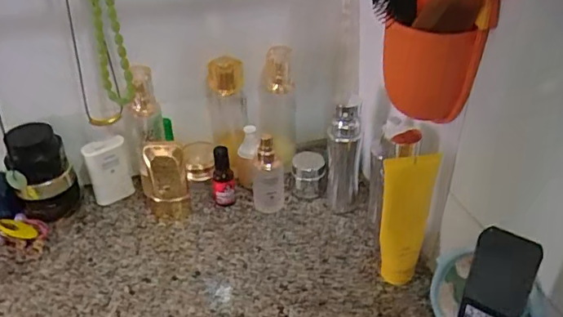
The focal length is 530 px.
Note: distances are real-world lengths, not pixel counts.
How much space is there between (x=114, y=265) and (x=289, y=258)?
0.214 m

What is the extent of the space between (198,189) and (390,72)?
1.024 ft

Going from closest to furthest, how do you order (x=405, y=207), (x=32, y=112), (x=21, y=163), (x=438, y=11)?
(x=438, y=11) → (x=405, y=207) → (x=21, y=163) → (x=32, y=112)

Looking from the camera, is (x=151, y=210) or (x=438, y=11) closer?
(x=438, y=11)

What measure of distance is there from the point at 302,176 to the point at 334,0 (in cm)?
24.4

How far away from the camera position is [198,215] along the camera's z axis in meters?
0.734

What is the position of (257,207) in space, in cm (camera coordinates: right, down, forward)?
(-3.3, 6.8, 73.6)

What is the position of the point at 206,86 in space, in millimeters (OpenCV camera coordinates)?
(-103, -100, 737)

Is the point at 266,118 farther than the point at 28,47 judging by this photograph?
Yes

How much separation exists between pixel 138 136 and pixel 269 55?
20.4cm

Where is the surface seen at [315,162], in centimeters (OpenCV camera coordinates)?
(4.7, 0.6, 73.7)

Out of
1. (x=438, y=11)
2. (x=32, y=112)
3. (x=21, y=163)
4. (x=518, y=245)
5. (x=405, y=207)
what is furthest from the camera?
(x=32, y=112)

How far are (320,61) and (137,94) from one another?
323 mm

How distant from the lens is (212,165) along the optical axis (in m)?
0.759

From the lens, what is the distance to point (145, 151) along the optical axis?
67.7 cm

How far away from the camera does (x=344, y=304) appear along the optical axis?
60.2cm

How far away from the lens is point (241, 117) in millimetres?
726

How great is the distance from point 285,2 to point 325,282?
0.417m

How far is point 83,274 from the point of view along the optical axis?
2.106 ft

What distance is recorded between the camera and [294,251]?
674mm

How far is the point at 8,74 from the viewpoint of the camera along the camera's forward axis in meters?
0.706

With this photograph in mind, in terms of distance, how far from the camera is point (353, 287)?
24.53 inches

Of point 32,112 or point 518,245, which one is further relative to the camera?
point 32,112
